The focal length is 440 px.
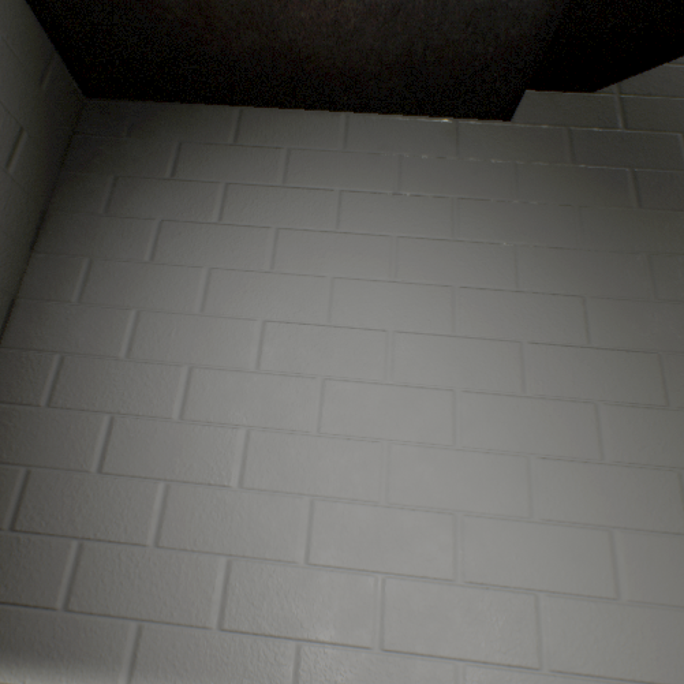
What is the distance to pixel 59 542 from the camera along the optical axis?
3.72 feet

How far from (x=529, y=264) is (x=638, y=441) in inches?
23.4

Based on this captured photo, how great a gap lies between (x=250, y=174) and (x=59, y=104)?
712 millimetres

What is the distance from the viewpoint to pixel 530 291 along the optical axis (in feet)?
4.63

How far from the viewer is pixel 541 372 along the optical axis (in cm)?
133

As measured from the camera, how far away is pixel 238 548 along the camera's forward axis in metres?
1.15

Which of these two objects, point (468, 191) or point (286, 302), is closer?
point (286, 302)

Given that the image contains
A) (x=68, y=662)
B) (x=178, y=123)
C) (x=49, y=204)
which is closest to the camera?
(x=68, y=662)

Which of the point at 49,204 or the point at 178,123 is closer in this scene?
the point at 49,204

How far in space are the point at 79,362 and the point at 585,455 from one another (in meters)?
1.49

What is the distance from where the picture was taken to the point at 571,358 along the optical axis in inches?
53.0

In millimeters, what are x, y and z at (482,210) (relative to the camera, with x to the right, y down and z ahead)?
(469, -445, 1495)

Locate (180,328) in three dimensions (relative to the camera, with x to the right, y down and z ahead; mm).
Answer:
(-505, -44, 1330)

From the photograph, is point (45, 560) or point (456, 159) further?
point (456, 159)

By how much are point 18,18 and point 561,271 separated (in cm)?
185

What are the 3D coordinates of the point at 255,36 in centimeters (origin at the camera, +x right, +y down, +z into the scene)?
(-27, -97, 134)

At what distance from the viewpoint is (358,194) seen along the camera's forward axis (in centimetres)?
150

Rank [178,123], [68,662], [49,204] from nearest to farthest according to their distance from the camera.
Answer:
1. [68,662]
2. [49,204]
3. [178,123]

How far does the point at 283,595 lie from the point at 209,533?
0.25m

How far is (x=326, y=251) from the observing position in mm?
1429

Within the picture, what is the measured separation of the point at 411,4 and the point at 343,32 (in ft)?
0.69

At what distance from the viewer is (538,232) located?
58.1 inches

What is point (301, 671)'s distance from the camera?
3.54 ft
